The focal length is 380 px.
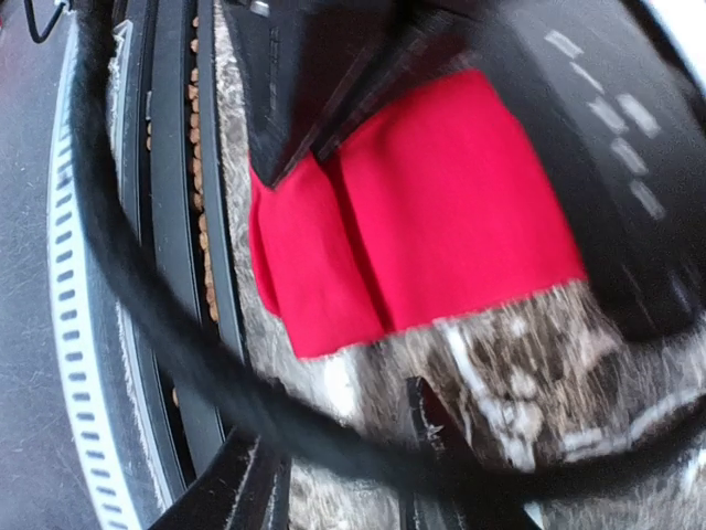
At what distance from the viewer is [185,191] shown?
154 mm

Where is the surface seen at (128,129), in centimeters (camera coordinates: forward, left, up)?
(16.6, 11.1, 7.1)

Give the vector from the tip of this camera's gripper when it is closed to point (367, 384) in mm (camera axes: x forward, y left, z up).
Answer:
(47, -8, -11)

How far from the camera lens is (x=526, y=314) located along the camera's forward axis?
0.116m

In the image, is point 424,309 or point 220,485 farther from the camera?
point 424,309

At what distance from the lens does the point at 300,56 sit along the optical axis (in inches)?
2.71

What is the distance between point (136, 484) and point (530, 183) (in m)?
0.215

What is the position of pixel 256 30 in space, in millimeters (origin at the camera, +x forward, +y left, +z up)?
(94, 25, 69)

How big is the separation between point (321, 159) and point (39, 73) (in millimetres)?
269

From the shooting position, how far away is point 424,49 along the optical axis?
0.080m

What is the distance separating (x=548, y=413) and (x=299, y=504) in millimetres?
101

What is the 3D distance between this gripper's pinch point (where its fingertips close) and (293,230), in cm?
5.5

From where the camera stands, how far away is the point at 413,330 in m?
0.125

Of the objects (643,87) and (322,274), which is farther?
(322,274)

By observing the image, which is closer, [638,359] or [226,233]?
[638,359]

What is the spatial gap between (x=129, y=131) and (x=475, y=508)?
205mm

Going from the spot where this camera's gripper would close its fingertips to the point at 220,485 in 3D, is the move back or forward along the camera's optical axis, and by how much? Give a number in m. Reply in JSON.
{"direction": "back", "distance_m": 0.035}

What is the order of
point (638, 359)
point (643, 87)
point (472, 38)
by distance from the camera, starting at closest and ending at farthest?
1. point (643, 87)
2. point (472, 38)
3. point (638, 359)

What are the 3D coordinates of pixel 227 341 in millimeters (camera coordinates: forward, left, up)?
(143, 45, -30)

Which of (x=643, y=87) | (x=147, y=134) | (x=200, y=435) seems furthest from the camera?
(x=147, y=134)

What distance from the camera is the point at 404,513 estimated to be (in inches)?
4.62

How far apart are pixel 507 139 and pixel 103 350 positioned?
19.6cm

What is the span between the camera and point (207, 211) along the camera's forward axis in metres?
0.149

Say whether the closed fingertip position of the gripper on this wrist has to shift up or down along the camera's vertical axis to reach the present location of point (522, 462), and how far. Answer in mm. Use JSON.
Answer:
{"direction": "down", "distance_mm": 39}

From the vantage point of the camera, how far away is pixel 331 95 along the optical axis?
0.086 metres

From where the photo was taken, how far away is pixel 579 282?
11.2 centimetres

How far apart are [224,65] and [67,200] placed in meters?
0.115
